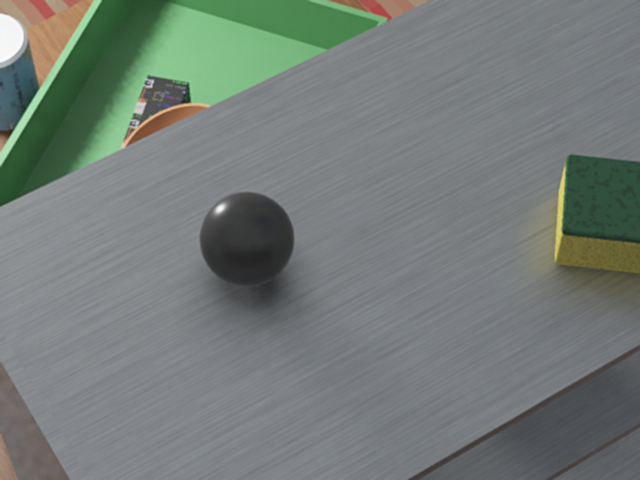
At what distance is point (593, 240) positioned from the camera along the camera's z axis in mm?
957

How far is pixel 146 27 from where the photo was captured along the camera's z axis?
178.9 centimetres

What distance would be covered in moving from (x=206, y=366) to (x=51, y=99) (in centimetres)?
78.5

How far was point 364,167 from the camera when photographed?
1025 millimetres

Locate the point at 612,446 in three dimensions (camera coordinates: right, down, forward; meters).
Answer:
(0.220, 0.155, 1.211)

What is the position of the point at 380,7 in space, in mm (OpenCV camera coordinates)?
(99, -382, 2647)

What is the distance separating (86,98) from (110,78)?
0.120ft

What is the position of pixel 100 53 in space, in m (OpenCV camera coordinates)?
(-0.240, -0.204, 1.761)

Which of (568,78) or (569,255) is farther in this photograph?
(568,78)

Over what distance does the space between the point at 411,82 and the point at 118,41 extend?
0.778 m

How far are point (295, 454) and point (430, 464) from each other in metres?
0.077

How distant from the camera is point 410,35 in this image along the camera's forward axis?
1085mm

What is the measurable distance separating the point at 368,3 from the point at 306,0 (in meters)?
0.948

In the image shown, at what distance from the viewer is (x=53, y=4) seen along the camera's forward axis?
264.9cm

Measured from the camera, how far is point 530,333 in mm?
959

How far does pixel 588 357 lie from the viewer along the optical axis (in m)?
0.950

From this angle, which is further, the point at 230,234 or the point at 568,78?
the point at 568,78

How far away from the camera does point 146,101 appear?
1686mm

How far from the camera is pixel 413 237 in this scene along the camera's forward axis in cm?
99.6

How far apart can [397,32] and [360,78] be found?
0.155 feet
